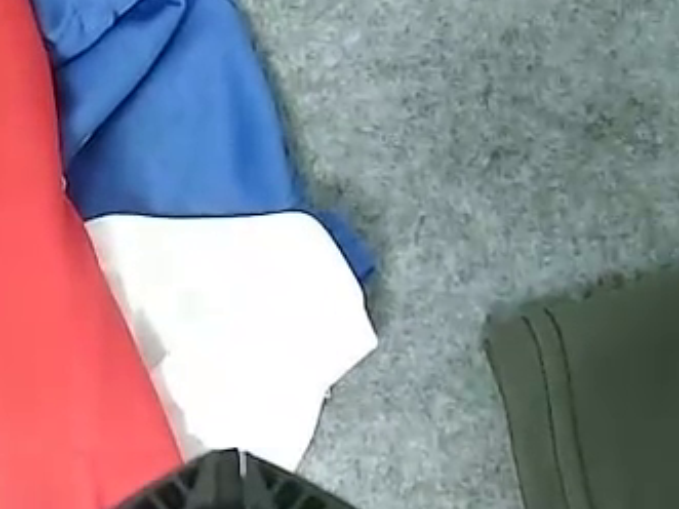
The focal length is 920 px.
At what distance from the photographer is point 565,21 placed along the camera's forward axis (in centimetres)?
28.0

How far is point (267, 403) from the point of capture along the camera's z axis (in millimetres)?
251

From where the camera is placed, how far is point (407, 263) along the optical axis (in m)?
0.275

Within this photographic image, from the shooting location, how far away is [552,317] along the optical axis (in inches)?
10.63

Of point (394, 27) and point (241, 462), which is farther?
point (394, 27)

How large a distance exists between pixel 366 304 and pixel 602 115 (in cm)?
8.8

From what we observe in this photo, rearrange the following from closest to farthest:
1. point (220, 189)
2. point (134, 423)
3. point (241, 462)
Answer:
1. point (241, 462)
2. point (134, 423)
3. point (220, 189)

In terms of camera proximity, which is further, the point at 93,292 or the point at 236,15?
the point at 236,15

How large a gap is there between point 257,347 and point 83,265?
0.051 meters

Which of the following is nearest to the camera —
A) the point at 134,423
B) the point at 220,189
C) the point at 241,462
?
the point at 241,462

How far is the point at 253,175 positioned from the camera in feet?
0.871

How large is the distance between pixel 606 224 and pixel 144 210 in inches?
5.23

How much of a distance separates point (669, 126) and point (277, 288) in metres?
0.124

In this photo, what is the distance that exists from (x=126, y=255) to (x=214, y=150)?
4.2 centimetres

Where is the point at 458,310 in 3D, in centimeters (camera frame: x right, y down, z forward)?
(3.5, 1.7, 27.3)

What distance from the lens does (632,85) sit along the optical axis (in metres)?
0.277

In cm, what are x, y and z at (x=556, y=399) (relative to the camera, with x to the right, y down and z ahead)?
(6.1, 4.1, 26.2)

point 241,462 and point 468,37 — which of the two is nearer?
point 241,462

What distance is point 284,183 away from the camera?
264mm

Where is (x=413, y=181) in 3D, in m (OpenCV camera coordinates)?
(0.022, -0.021, 0.277)

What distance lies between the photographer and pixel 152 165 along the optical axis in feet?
0.872

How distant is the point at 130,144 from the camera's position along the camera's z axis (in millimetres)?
266

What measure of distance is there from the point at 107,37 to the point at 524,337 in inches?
5.75
